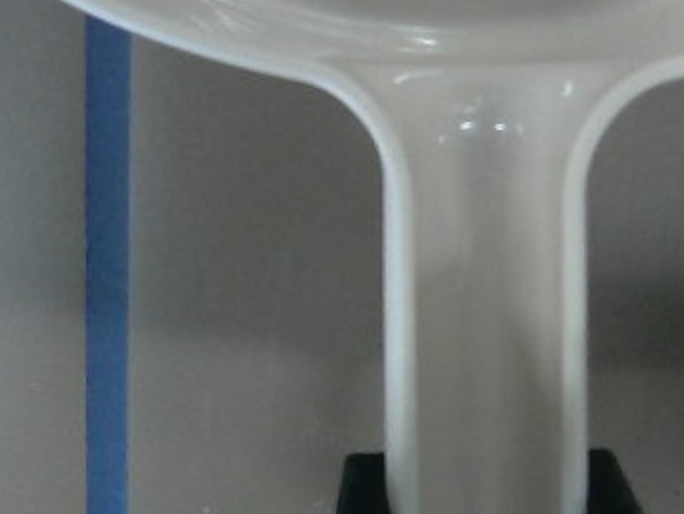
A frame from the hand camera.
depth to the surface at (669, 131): 7.9 in
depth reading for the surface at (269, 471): 8.8 in
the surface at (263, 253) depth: 8.4 in
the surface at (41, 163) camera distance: 8.5 in
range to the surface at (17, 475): 9.0 in
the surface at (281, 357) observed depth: 8.6 in
